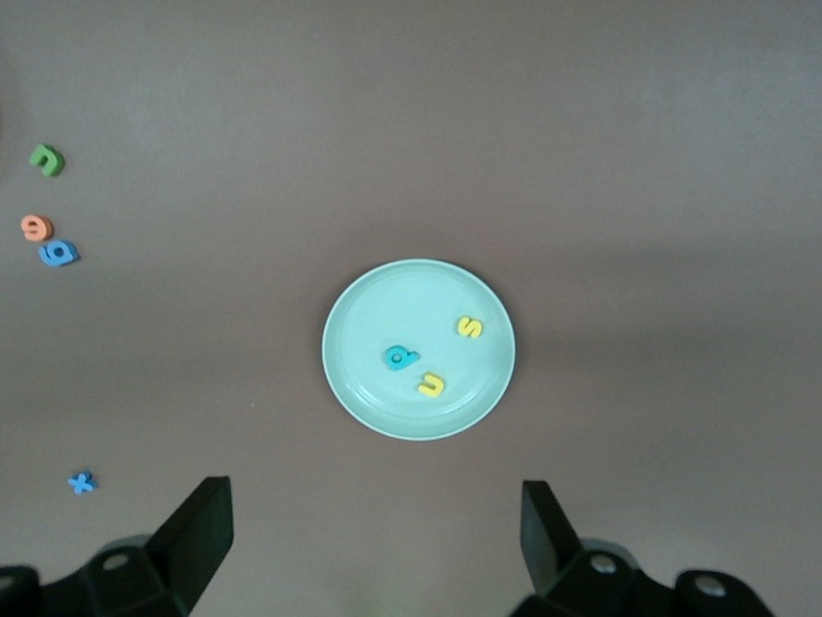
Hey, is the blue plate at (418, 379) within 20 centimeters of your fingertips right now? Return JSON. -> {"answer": false}
